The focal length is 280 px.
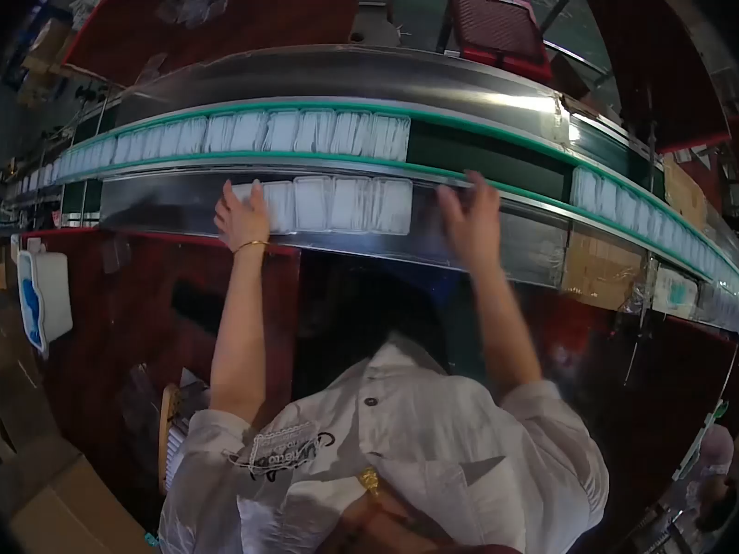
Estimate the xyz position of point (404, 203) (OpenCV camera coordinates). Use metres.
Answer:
(0.051, -0.108, 0.404)

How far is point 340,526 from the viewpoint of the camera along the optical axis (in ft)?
0.429

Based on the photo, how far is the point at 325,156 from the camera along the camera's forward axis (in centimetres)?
40.1

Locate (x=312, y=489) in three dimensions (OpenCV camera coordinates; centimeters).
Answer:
(-3.6, 13.5, 14.1)

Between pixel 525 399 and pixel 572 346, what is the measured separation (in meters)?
0.506

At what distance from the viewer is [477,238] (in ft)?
1.105

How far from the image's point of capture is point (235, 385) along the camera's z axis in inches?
11.76

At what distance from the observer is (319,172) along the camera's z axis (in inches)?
16.02

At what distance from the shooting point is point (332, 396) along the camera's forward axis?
0.279 meters

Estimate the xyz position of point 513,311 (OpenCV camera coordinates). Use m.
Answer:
(0.186, 0.043, 0.331)

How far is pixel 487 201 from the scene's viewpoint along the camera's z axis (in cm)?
34.2

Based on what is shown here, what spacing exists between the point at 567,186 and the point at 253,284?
21.22 inches

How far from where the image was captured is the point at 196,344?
1.770ft

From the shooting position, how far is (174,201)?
0.441 metres

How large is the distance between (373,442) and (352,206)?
318mm
